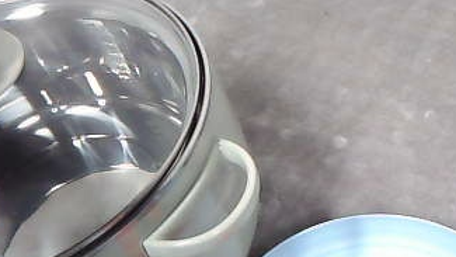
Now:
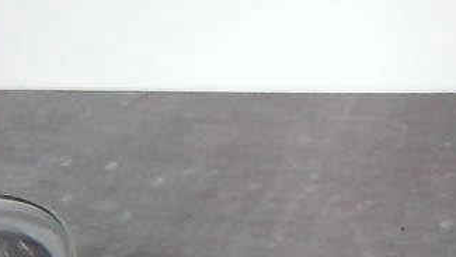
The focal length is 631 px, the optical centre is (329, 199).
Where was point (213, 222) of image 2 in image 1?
[354, 27]
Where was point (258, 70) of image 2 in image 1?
out of view
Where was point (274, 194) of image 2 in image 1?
[428, 0]
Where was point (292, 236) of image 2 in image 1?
[443, 60]
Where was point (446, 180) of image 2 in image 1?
out of view
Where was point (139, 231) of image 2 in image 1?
[271, 24]
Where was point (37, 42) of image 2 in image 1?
out of view
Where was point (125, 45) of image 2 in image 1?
out of view
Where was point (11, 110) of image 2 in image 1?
out of view
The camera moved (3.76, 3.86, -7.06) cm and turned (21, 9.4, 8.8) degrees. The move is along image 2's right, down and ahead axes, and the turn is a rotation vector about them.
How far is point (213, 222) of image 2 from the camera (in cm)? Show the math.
Match in image 1: (354, 27)
Lens distortion: small
Without the rotation = (354, 27) rotated by (-21, -9.4, -8.8) degrees = (242, 268)
Shift in y = 268 - 222 = 46 px
Pixels from centre = 268 - 199 = 69 px
Depth = (focal length * move down - pixels from centre * move ahead) / shift = (631 * 3.86 - 69 * (-7.06)) / 46 = (2435.66 - (-487.14)) / 46 = 2922.8 / 46 = 63.5 cm
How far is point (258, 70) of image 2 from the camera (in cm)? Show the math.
Match in image 1: out of view, so can't triangulate
Estimated depth ~ 85.8 cm
